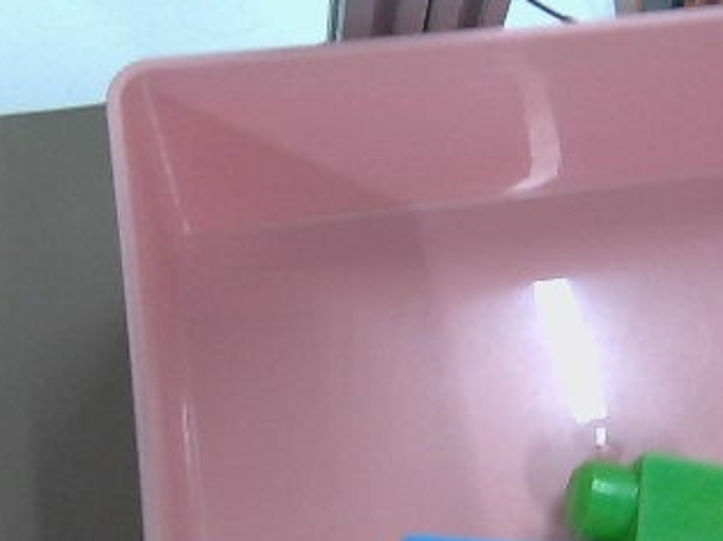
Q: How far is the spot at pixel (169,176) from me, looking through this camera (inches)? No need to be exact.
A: 15 inches
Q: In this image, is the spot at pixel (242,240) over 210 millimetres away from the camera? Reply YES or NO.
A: YES
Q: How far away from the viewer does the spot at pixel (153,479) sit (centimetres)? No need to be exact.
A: 28 centimetres
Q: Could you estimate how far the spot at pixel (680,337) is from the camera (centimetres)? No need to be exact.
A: 42 centimetres
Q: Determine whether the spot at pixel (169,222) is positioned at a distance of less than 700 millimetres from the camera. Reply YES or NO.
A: YES
